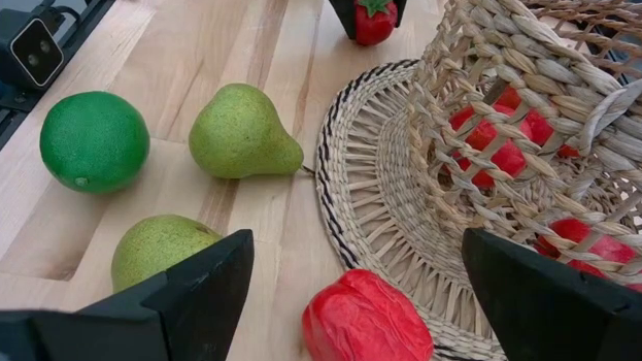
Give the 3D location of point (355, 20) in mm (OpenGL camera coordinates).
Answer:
(41, 192, -400)

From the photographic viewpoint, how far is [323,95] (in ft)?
1.230

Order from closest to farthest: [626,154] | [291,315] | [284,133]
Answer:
[626,154] < [291,315] < [284,133]

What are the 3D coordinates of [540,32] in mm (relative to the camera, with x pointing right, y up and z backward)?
(105, 71, -157)

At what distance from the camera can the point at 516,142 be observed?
173mm

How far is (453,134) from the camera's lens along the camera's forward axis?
212 mm

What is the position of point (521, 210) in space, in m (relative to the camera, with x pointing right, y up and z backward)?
(0.109, -0.017, -0.179)

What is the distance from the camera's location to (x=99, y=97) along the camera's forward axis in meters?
0.244

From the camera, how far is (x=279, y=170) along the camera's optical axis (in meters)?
0.288

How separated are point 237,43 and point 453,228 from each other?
30.8cm

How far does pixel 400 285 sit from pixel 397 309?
2.78 inches

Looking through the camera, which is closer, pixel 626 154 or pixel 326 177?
pixel 626 154

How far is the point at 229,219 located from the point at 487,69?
0.707ft

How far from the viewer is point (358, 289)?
0.216 m

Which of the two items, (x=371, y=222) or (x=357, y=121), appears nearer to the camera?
(x=371, y=222)

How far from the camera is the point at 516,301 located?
7.9cm

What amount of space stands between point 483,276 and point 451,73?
16.4 centimetres

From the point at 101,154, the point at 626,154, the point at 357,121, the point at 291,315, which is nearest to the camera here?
the point at 626,154

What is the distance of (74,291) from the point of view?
0.227m

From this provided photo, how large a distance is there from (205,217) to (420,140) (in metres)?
0.183

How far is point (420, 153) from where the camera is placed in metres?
0.253

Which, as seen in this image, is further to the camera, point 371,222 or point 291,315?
point 371,222

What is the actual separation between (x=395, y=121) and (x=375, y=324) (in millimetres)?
238
